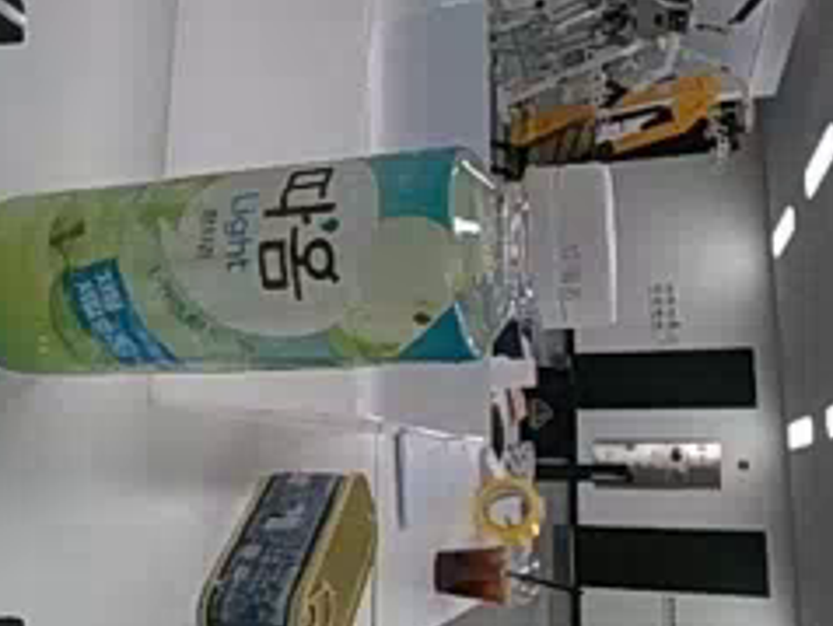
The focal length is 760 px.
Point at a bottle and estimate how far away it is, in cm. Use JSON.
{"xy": [306, 267], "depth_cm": 17.5}
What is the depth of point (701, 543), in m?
7.887
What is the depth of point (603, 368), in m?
8.426
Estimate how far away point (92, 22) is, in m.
0.272
